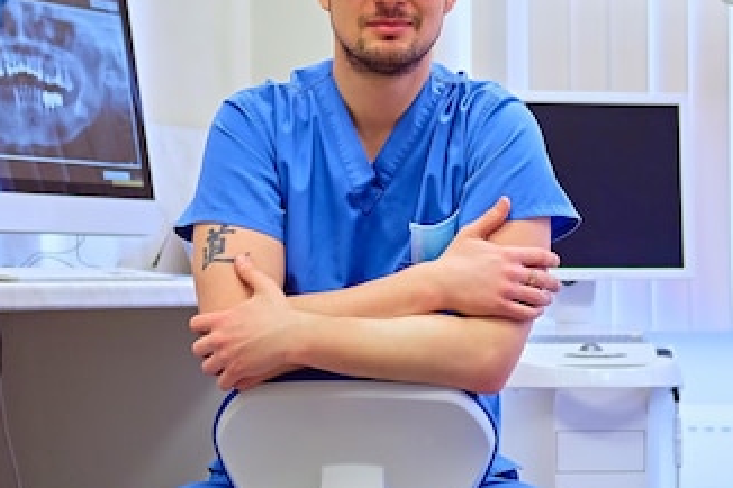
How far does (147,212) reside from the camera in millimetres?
2391

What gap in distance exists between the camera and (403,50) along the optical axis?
5.47 ft

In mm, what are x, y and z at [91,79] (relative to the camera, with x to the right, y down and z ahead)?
(-434, -259, 2358)

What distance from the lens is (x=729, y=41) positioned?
295 cm

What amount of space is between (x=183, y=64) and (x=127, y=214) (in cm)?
65

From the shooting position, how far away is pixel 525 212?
1.63m

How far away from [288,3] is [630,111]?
2.82 feet

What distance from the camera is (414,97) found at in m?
1.76

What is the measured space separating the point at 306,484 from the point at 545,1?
5.92ft

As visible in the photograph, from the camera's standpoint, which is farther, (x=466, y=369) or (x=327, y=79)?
(x=327, y=79)

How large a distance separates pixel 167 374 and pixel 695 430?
1019 millimetres

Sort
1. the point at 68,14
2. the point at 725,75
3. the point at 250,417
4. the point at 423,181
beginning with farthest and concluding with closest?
1. the point at 725,75
2. the point at 68,14
3. the point at 423,181
4. the point at 250,417

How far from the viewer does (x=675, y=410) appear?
2235mm

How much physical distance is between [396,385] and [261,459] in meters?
0.15

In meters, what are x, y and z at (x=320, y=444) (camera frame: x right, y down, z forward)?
(-0.04, 0.19, 1.40)

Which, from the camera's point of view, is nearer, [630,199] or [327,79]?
[327,79]

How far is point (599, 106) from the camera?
8.62 ft

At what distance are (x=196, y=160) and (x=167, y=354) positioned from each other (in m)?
0.53

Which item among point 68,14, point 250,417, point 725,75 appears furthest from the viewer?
point 725,75

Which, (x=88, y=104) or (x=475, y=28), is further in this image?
(x=475, y=28)

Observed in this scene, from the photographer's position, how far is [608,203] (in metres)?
2.63

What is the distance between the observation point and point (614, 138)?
104 inches

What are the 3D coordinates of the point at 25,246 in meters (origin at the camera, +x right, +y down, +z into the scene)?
(-0.56, 0.00, 2.49)
